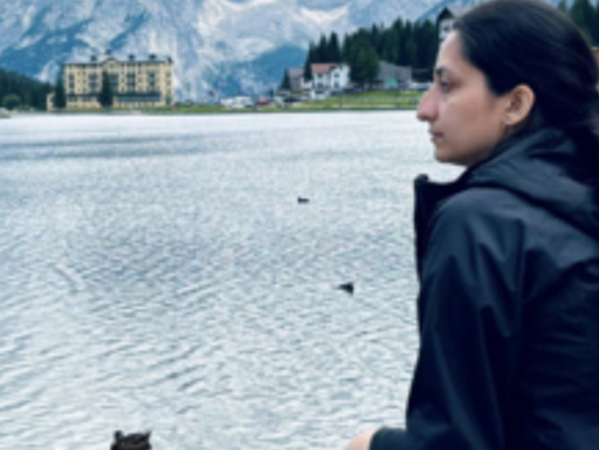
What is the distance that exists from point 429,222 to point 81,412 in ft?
48.0

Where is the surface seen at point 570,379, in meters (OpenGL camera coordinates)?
(0.94, -0.54, -4.40)

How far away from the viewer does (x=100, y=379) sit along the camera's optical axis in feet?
68.0

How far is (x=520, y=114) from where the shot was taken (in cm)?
473

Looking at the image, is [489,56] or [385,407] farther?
[385,407]

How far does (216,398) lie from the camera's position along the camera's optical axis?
63.2 feet

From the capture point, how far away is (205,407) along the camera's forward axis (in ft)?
61.5

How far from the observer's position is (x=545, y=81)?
466 centimetres

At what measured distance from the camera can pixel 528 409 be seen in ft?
14.5

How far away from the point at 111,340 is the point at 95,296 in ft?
18.5

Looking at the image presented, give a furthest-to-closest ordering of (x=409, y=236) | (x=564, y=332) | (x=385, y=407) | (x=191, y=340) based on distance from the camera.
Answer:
1. (x=409, y=236)
2. (x=191, y=340)
3. (x=385, y=407)
4. (x=564, y=332)

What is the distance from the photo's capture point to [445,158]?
4936mm

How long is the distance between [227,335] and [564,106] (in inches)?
798

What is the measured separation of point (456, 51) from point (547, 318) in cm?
110

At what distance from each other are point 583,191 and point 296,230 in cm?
3924

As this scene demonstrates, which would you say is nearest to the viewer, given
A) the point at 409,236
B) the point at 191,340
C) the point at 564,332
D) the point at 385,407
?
the point at 564,332

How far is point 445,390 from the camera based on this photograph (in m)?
4.24

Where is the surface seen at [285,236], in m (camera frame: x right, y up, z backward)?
(-0.50, -0.38, -42.10)

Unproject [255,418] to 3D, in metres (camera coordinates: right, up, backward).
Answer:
(-0.66, -2.83, -17.96)

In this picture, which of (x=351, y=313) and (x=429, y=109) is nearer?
(x=429, y=109)

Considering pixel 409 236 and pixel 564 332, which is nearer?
pixel 564 332

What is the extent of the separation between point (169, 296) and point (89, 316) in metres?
3.10

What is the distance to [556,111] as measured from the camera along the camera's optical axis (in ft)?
15.4
